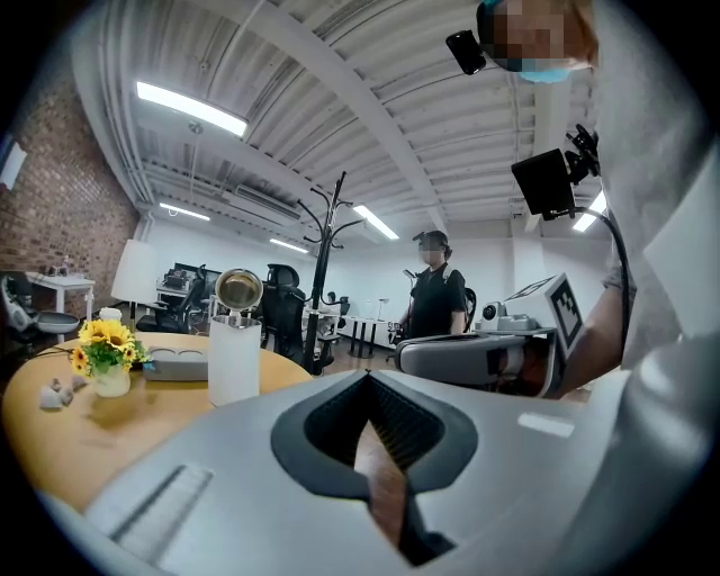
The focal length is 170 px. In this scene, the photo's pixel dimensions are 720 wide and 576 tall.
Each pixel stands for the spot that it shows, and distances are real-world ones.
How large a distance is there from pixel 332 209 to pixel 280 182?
2.158 m

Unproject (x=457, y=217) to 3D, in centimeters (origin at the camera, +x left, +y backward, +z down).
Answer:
(-192.9, -308.1, -139.9)

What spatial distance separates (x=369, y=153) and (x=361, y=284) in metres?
2.882

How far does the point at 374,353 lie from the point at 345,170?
11.193 feet

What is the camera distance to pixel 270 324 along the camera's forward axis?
1.212 m

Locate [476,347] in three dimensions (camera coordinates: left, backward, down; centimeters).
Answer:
(-7.9, -10.2, 4.3)

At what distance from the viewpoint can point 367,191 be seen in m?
2.768

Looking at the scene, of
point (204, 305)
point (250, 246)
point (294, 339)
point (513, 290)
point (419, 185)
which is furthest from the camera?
point (250, 246)

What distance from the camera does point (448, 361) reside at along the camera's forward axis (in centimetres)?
10.6

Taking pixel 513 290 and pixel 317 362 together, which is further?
pixel 513 290

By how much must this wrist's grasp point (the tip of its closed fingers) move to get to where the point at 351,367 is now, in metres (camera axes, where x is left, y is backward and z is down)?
(0.191, -2.497, 1.274)

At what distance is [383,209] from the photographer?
3256 mm

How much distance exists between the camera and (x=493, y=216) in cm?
272.2

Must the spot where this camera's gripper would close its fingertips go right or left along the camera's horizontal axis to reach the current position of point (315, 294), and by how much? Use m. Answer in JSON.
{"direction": "left", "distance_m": 0.251}

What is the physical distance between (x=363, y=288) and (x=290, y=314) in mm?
3096

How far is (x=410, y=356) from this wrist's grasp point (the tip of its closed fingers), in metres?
0.027

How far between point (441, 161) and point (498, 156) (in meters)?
0.744

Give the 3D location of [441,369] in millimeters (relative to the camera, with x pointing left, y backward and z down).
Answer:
(-56, -107, 59)

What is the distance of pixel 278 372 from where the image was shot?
587 millimetres

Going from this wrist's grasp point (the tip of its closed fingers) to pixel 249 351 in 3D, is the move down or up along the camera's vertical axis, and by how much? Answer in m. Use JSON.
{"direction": "down", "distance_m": 0.105}

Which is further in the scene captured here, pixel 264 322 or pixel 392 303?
pixel 392 303

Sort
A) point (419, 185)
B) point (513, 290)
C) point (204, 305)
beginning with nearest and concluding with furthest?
1. point (419, 185)
2. point (513, 290)
3. point (204, 305)

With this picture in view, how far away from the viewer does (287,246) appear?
15.726 ft

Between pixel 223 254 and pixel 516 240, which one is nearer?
pixel 516 240

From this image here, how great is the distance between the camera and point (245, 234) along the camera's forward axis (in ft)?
13.732

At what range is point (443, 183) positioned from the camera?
222.9cm

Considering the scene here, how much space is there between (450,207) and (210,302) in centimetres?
558.9
